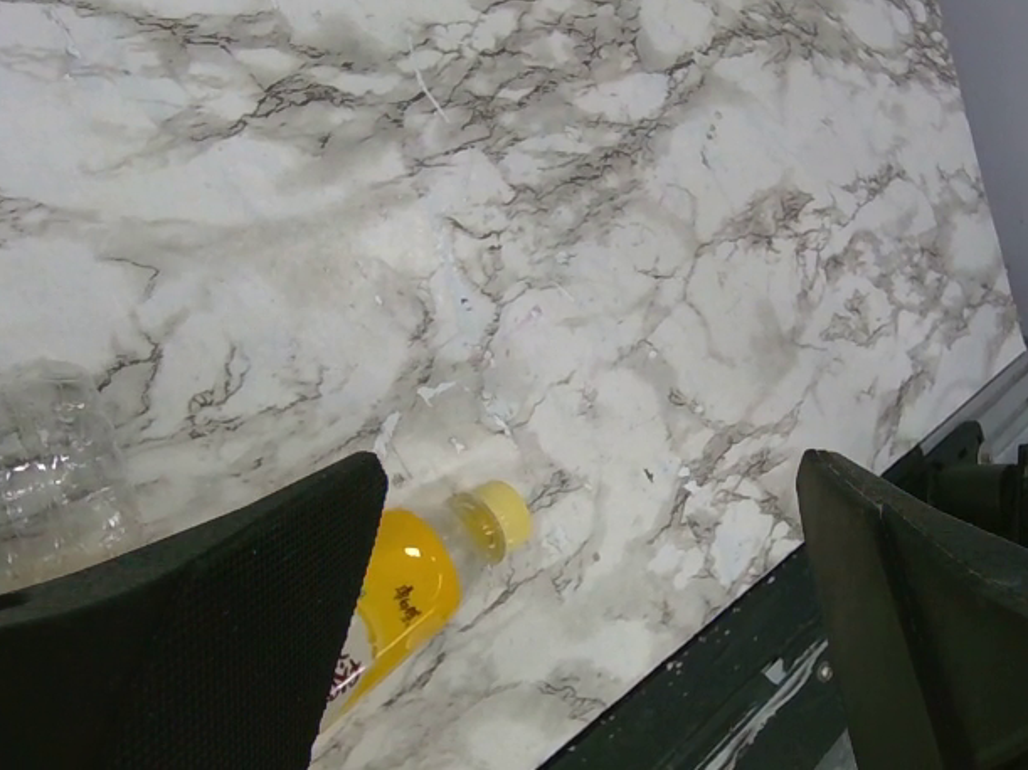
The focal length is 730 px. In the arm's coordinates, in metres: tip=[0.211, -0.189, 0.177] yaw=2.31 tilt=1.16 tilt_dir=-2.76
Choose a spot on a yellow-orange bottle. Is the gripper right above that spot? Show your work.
Yellow-orange bottle: pixel (436, 550)
Where the gripper would land: (322, 478)
Error right in the picture ≈ 0.027 m
Error up in the picture ≈ -0.026 m
Picture right, in the arm's axes = (cos(yaw), sin(yaw)) = (cos(2.31), sin(2.31)) = (-0.674, 0.739)
Picture up, in the arm's axes = (-sin(yaw), cos(yaw)) = (-0.739, -0.674)
Move = error right · picture right + error up · picture up = 0.027 · (-0.674, 0.739) + (-0.026) · (-0.739, -0.674) = (0.001, 0.037) m
Goal = tip + move = (0.211, -0.189) + (0.001, 0.037) = (0.212, -0.152) m
Distance to move = √(0.001² + 0.037²) = 0.037 m
Lined up (within 0.02 m)? 0.037 ≥ 0.02, so no
